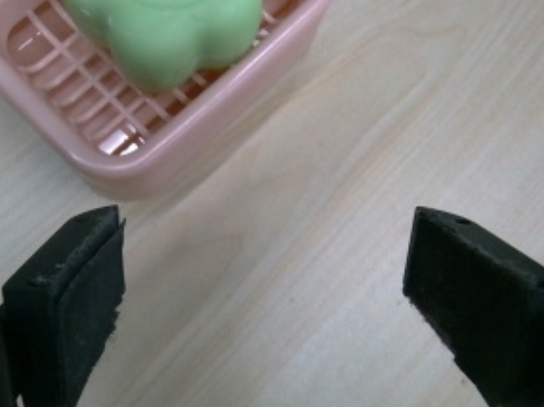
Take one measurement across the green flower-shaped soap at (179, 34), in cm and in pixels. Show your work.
Real span ≈ 5.6 cm
Endpoints: (86, 34), (256, 34)
Span in pixels = 256 - 86 = 170 px
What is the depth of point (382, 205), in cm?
17.6
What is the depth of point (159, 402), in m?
0.154
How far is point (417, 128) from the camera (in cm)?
18.3
